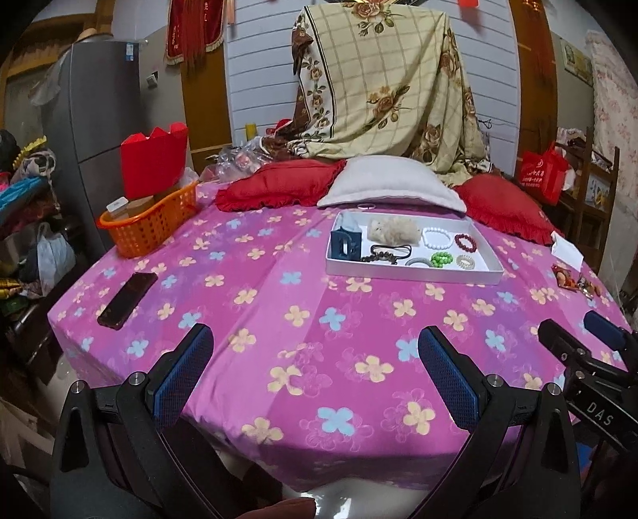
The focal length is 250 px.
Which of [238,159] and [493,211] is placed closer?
[493,211]

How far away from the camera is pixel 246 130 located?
1233mm

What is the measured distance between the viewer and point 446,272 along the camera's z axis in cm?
37.3

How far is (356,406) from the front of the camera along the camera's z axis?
0.231m

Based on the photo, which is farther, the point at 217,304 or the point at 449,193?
the point at 449,193

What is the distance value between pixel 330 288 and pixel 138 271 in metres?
0.442

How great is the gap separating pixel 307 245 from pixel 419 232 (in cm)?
24.1

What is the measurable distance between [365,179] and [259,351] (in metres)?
0.541

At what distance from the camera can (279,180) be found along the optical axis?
72.2 cm

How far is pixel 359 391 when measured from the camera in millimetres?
247

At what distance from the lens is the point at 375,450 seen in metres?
0.186

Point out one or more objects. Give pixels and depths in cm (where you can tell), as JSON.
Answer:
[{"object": "desk", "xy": [279, 303], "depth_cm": 37.5}, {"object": "dark blue box", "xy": [345, 243]}, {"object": "black phone", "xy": [127, 293], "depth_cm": 39.0}, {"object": "green bead bracelet", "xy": [441, 259]}, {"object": "red bag", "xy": [540, 175]}, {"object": "red bead bracelet", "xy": [465, 242]}]

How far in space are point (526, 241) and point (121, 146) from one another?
108.0 centimetres

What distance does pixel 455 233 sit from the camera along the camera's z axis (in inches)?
20.82

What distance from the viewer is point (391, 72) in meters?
0.862

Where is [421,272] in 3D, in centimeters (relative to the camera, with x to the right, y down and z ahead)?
(17.6, 1.8, 38.5)

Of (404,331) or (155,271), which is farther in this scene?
(155,271)

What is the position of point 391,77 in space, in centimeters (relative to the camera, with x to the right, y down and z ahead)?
(35.7, -86.1, 87.5)
